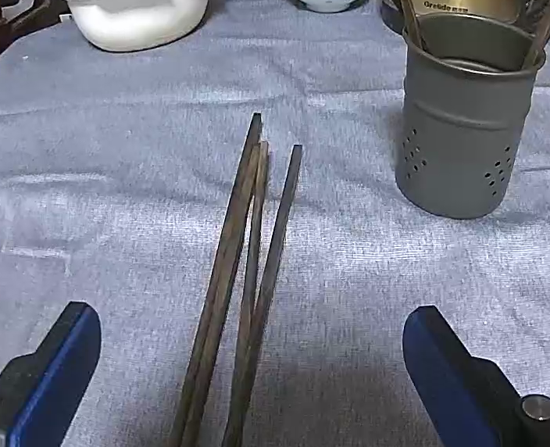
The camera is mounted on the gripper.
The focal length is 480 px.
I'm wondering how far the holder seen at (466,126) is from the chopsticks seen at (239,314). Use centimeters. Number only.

14.8

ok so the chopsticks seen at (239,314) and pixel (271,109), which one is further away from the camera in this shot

pixel (271,109)

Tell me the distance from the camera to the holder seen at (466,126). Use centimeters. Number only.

22.8

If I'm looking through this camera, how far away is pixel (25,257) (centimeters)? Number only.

27.1

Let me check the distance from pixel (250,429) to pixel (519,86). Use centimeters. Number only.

20.2

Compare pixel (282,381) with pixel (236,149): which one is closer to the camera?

pixel (282,381)

